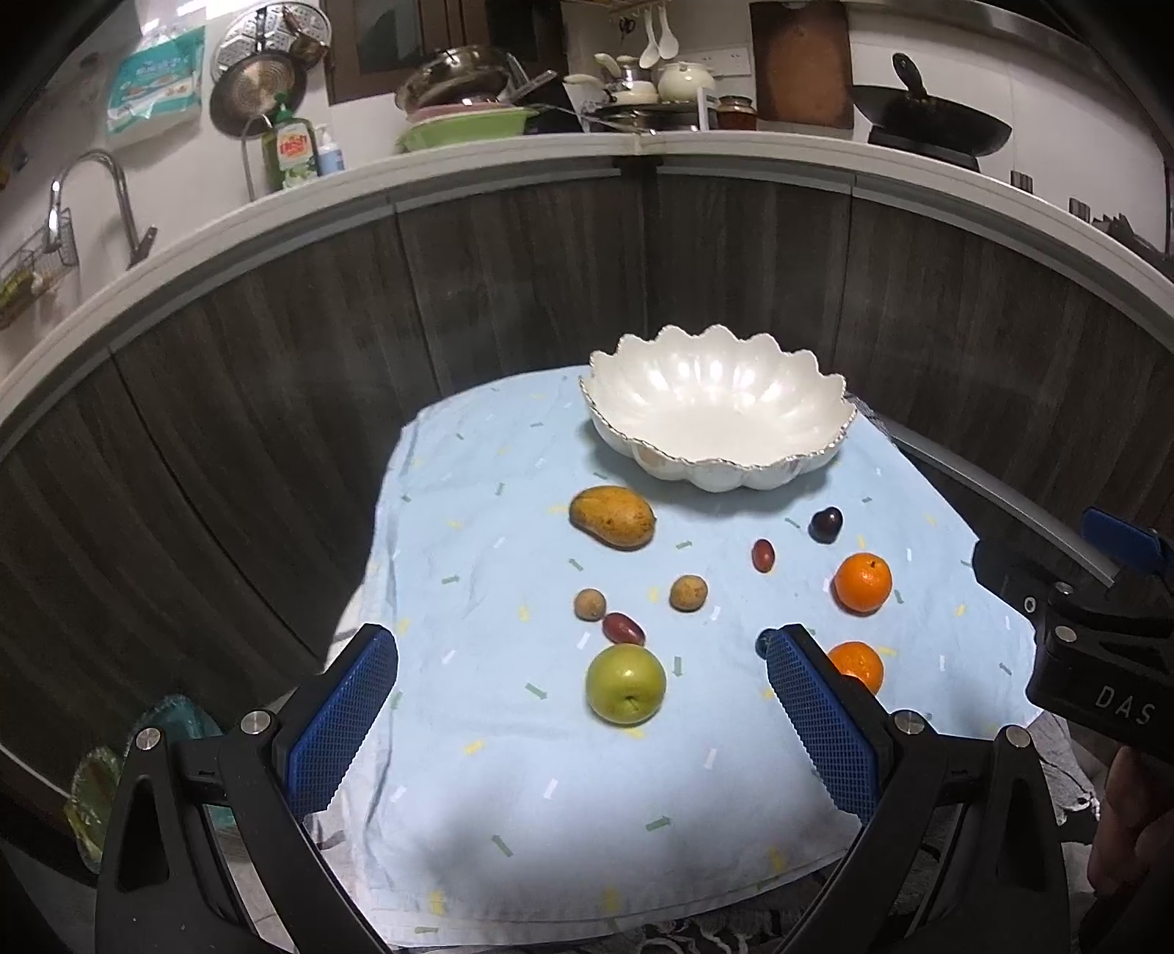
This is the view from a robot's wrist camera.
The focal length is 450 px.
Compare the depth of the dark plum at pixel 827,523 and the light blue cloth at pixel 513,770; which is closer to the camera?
the light blue cloth
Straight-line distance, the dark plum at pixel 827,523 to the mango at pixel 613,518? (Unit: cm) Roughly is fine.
18cm
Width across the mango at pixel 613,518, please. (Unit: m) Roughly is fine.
0.05m
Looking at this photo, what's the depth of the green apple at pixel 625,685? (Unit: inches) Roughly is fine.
9in
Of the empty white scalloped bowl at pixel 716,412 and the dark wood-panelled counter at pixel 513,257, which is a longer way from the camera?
the dark wood-panelled counter
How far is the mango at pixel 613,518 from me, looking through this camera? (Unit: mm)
349mm
